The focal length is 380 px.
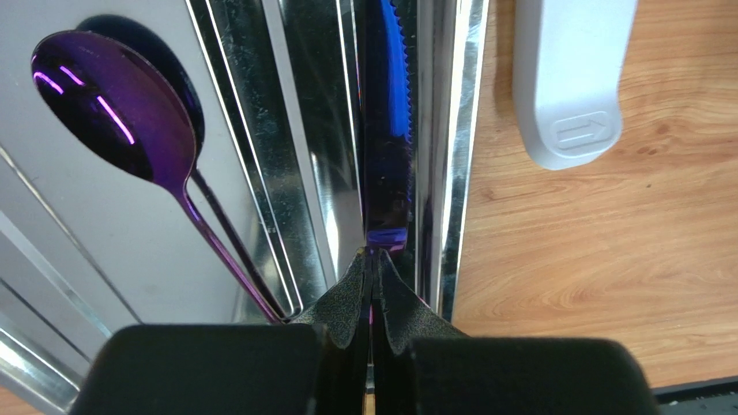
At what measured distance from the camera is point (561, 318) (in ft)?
0.816

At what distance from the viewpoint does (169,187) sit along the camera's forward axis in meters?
0.133

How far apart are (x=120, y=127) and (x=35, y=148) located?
0.051 meters

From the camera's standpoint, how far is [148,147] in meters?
0.120

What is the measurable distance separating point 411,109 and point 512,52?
4.1 cm

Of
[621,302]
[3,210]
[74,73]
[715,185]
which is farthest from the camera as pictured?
[621,302]

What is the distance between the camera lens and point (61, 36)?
0.101m

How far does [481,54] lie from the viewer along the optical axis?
0.119 meters

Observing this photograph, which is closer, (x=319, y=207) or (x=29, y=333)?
(x=319, y=207)

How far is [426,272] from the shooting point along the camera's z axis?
7.55 inches

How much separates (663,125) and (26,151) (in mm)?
253

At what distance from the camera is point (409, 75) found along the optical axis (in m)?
0.127

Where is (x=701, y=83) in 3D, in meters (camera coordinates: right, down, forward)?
(0.131, -0.051, 0.148)

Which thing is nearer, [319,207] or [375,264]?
[375,264]

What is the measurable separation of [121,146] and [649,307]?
0.311m

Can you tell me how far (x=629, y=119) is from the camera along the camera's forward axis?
0.507 feet

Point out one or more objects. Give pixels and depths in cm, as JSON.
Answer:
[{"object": "spoon", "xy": [108, 108], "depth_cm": 11.0}, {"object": "knife", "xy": [386, 129], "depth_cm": 13.0}]

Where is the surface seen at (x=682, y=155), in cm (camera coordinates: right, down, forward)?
(14.2, -2.5, 17.0)
